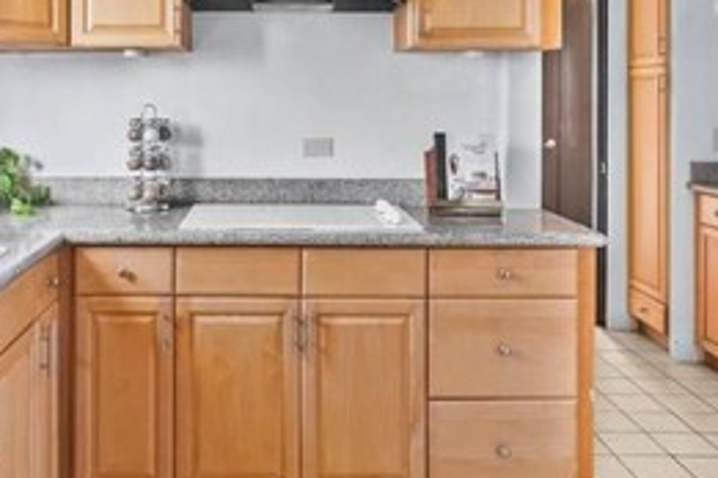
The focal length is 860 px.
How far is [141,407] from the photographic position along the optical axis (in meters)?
2.71

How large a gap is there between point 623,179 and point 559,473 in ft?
8.33

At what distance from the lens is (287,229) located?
106 inches

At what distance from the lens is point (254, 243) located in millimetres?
2667

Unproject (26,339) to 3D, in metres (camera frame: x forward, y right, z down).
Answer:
(2.25, -0.88, 0.26)

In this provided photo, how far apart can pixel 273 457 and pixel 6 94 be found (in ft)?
5.47

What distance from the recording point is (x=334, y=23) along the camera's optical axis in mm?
3278

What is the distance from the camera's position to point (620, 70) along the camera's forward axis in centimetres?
495

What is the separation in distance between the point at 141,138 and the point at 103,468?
45.7 inches

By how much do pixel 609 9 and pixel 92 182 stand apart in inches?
122

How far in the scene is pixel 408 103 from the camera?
3.36 metres

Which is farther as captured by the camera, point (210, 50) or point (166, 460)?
point (210, 50)

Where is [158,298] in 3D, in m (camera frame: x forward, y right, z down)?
(2.67, -0.63, 0.18)

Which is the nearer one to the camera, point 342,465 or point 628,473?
point 342,465

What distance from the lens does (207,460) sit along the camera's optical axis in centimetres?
276

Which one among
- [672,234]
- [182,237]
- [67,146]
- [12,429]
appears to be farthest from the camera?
[672,234]

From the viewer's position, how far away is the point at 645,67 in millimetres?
4734

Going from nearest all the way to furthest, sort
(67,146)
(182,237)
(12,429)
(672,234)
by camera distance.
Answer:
1. (12,429)
2. (182,237)
3. (67,146)
4. (672,234)

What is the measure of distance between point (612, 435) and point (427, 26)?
1834mm

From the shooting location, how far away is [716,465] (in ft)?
11.3

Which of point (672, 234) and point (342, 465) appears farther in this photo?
point (672, 234)

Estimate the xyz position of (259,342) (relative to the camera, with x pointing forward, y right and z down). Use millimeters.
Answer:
(2730, -318, 311)

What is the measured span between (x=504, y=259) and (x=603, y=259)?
2.66m
